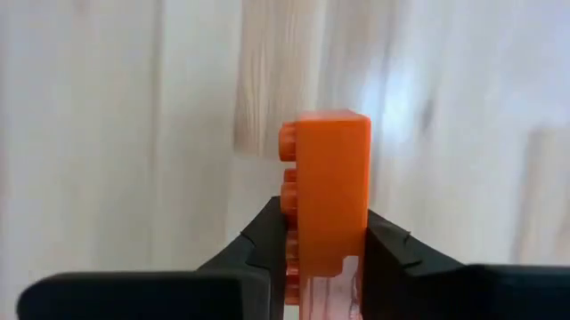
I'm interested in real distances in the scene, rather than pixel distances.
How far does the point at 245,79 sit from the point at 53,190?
0.415 feet

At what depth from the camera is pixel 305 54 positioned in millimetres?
148

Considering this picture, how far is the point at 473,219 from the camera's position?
151 millimetres

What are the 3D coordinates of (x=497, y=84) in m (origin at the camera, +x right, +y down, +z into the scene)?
(0.106, -0.040, 0.144)

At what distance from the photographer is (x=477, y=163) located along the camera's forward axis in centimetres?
14.8

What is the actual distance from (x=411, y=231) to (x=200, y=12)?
0.525 feet

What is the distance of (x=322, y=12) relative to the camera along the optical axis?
0.146 meters

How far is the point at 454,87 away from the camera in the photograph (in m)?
0.146

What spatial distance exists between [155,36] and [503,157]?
0.632 ft

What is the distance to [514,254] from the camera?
0.496ft

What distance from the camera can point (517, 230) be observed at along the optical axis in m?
0.150

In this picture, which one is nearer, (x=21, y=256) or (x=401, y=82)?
(x=401, y=82)

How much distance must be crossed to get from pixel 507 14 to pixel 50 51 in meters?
0.239

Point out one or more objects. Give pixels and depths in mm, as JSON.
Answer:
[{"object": "orange block", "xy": [325, 186], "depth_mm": 78}]

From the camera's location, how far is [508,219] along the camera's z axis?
150 millimetres

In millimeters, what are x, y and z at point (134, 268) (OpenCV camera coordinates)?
(-88, 61, 164)
